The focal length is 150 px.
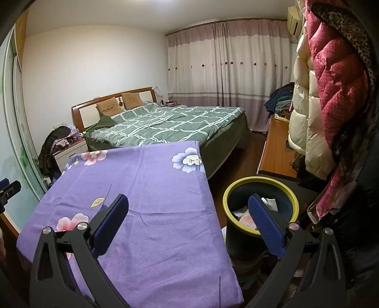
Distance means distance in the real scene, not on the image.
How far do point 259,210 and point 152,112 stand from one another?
2.535 metres

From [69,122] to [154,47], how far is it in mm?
2643

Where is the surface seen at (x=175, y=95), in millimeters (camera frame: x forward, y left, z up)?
(3564, 324, 1547)

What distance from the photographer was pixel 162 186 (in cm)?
39.2

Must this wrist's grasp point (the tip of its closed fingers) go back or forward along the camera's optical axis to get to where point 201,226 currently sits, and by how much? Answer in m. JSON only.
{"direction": "forward", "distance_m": 0.138}

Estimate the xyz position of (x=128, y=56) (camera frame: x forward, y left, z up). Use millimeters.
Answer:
(2391, 1266, 2102)

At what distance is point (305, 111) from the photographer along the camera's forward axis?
317mm

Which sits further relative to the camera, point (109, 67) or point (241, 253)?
point (109, 67)

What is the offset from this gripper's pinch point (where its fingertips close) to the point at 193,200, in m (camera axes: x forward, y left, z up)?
(0.207, -0.013, -0.071)

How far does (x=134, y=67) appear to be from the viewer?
2.608 meters

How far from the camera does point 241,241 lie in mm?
343

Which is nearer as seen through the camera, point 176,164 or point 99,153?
point 176,164

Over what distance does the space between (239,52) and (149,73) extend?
2.084 meters

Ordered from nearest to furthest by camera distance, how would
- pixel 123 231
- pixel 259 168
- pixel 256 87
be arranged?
pixel 123 231, pixel 259 168, pixel 256 87

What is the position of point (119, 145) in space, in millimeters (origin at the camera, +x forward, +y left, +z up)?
(1296, 662, 94)

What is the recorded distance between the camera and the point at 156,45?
9.373 feet

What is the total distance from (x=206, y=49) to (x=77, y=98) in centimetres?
284.1

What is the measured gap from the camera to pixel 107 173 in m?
0.471

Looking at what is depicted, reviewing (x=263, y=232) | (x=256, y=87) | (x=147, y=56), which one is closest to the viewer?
(x=263, y=232)

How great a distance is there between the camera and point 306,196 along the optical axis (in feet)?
1.783

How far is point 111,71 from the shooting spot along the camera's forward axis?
2.220 metres

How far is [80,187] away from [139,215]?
275 millimetres

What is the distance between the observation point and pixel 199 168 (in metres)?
0.457

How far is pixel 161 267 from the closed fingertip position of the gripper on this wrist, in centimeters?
17.2

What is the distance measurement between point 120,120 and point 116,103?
1.615ft

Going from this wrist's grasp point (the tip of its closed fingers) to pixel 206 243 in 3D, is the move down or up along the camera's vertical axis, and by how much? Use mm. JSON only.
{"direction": "down", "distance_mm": 125}

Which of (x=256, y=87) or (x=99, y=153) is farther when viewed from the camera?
(x=256, y=87)
